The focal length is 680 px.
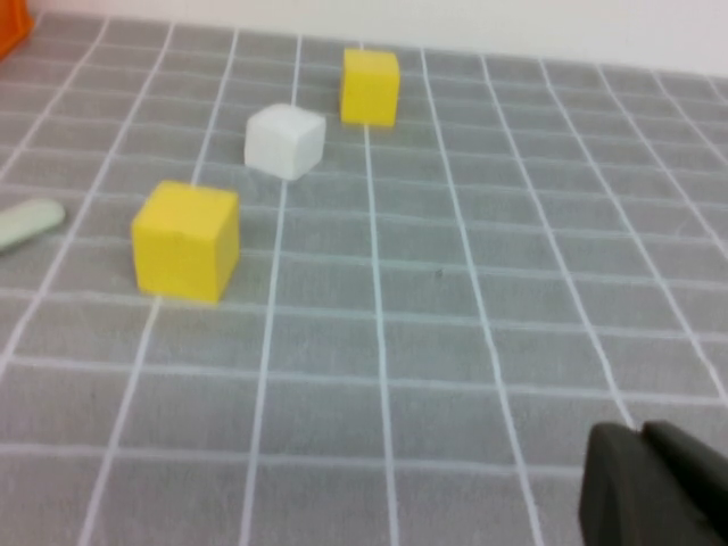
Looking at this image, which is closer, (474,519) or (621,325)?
(474,519)

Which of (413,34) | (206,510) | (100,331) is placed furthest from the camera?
(413,34)

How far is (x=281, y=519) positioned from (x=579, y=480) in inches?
4.33

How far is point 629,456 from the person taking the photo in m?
0.099

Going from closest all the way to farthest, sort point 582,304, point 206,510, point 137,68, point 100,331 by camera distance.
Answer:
point 206,510 < point 100,331 < point 582,304 < point 137,68

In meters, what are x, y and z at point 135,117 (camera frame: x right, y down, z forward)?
(-0.130, -0.097, 0.409)

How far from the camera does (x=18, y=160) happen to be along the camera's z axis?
0.359 meters

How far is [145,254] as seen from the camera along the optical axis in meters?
0.278

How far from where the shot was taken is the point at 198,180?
1.208 ft

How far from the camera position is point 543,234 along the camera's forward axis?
37.2 cm

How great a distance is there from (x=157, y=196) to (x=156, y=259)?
2.7cm

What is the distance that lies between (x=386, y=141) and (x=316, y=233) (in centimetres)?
11.1

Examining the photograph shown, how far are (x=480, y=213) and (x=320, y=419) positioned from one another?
174mm

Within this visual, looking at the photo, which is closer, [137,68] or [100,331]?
[100,331]

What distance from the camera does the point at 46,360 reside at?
0.258m

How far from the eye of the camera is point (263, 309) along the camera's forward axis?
29.6cm

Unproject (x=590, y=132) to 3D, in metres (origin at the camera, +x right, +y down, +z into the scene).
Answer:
(0.164, -0.103, 0.478)

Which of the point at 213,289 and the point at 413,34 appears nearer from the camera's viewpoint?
the point at 213,289

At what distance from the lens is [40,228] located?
12.38 inches

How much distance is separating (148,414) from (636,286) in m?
0.244

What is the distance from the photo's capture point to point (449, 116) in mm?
467

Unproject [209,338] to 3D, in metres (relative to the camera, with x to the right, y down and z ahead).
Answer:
(-0.059, 0.023, 0.279)

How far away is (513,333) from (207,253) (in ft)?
0.457
